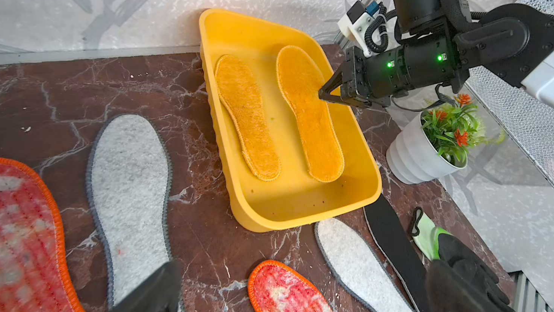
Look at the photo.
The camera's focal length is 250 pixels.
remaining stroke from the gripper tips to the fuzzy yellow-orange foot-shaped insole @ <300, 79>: 0.392 metres
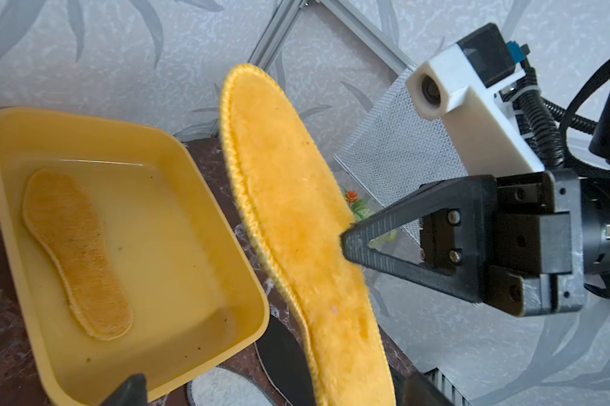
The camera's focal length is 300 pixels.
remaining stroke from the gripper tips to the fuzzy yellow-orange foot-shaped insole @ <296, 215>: 0.083 metres
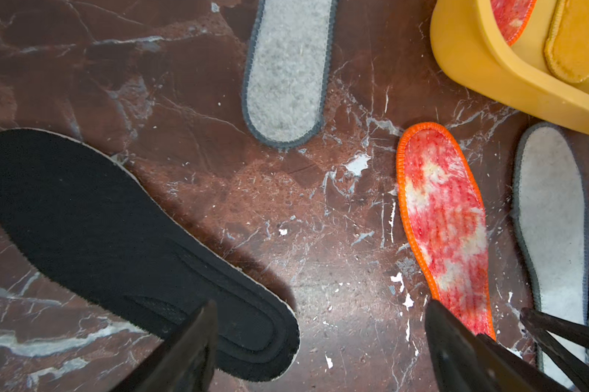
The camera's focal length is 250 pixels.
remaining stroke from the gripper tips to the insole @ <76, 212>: 0.072 metres
